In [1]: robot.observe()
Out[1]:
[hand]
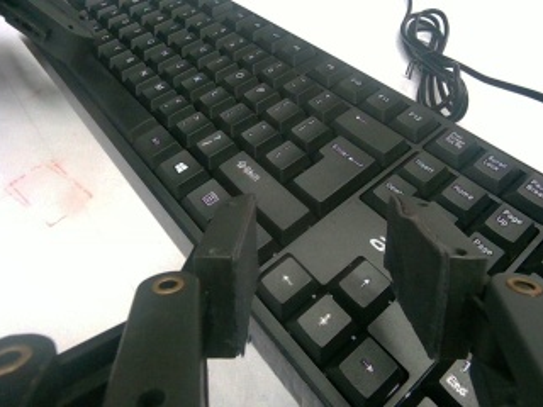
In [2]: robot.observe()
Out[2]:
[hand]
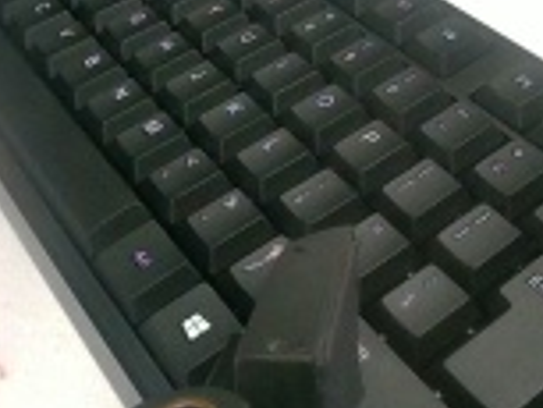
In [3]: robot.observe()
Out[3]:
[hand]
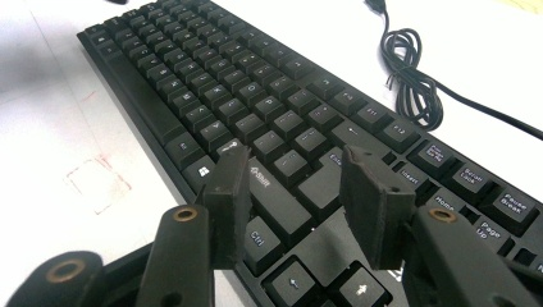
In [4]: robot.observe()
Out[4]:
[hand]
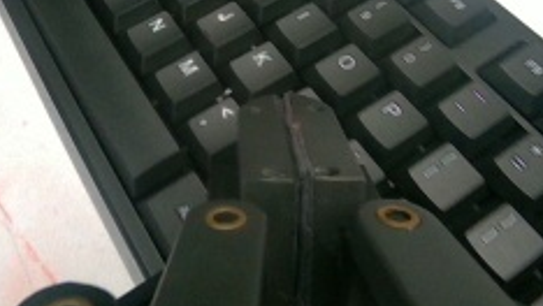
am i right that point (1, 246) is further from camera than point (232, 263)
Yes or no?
Yes

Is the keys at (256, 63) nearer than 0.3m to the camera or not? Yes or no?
Yes

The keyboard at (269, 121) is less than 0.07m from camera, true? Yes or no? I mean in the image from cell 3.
No

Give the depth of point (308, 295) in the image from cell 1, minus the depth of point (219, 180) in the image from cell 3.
0.049m

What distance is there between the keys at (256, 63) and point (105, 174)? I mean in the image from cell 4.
0.051m

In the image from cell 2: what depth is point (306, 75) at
0.205m

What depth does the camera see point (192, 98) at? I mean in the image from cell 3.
0.185m

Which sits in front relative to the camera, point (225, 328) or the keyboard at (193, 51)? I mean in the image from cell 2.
Point (225, 328)

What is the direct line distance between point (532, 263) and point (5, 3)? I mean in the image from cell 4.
0.169m

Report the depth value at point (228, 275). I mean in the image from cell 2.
0.168m

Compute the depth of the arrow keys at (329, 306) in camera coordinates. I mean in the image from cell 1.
0.121m

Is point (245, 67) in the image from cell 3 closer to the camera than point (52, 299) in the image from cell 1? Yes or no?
No

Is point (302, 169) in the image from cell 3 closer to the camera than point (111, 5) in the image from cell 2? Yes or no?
Yes

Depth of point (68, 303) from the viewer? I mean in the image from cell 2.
0.196m

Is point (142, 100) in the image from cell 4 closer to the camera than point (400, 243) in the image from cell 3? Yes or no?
No

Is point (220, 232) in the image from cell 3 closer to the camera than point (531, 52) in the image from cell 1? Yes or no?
Yes

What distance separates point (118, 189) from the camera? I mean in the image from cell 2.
0.193m

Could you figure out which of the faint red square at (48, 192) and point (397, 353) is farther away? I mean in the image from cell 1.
The faint red square at (48, 192)

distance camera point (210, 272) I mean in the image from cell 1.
0.072m

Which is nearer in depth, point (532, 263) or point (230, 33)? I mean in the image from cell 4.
Point (532, 263)

